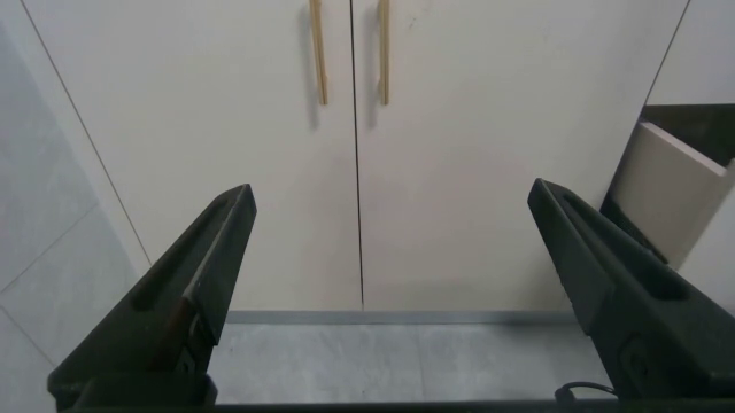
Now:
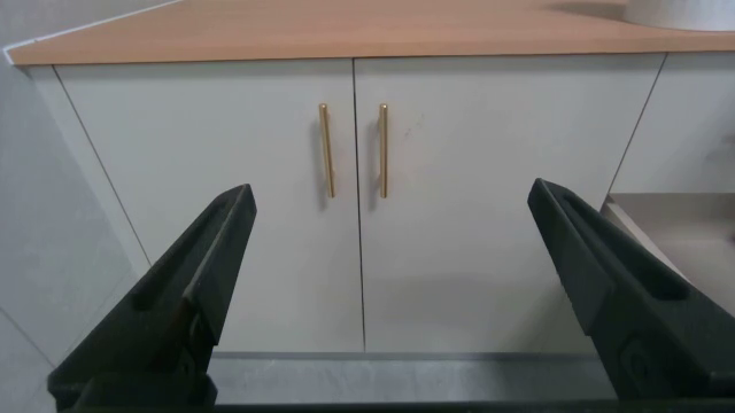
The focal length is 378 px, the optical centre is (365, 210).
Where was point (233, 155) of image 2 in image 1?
[211, 53]
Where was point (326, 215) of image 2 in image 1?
[319, 133]
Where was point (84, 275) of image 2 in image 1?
[39, 199]
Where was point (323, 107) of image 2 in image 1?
out of view
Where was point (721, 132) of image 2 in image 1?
out of view
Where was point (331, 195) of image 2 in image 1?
[323, 103]
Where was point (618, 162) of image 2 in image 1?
[655, 63]
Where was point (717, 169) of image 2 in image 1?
out of view
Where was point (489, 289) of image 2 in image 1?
[502, 231]
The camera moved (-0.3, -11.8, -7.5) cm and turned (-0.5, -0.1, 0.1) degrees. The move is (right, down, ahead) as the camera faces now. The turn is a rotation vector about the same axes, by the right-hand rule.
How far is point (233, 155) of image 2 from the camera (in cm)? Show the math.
In image 1: (211, 53)
Lens distortion: small
Without the rotation = (211, 53) rotated by (0.5, 0.1, -0.1) degrees = (211, 50)
Shift in y = 50 - 155 = -105 px
Pixels from centre = 50 - 210 = -160 px
Depth = (focal length * move down - pixels from centre * move ahead) / shift = (378 * (-11.8) - (-160) * (-7.5)) / (-105) = (-4460.4 - 1200) / (-105) = -5660.4 / (-105) = 53.9 cm
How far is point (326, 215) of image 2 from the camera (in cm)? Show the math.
In image 1: (319, 133)
Lens distortion: small
Without the rotation = (319, 133) rotated by (0.5, 0.1, -0.1) degrees = (319, 130)
Shift in y = 130 - 215 = -85 px
Pixels from centre = 130 - 210 = -80 px
Depth = (focal length * move down - pixels from centre * move ahead) / shift = (378 * (-11.8) - (-80) * (-7.5)) / (-85) = (-4460.4 - 600) / (-85) = -5060.4 / (-85) = 59.5 cm
